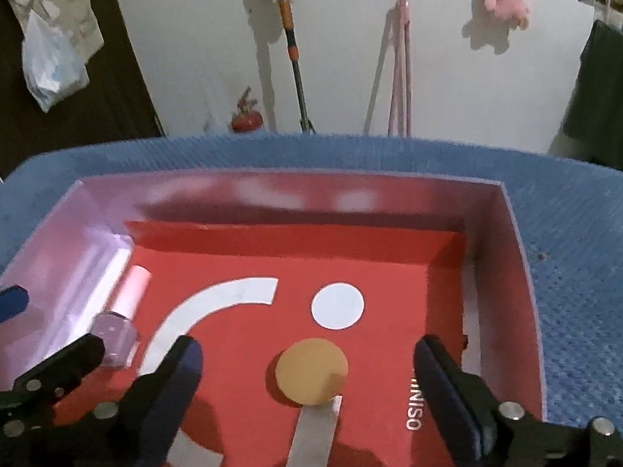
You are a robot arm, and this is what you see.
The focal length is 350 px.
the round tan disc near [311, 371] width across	39 millimetres
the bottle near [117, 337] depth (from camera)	203 millimetres
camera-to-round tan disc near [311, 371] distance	176 millimetres
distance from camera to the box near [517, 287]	141 millimetres
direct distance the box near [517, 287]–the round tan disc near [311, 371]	111 millimetres
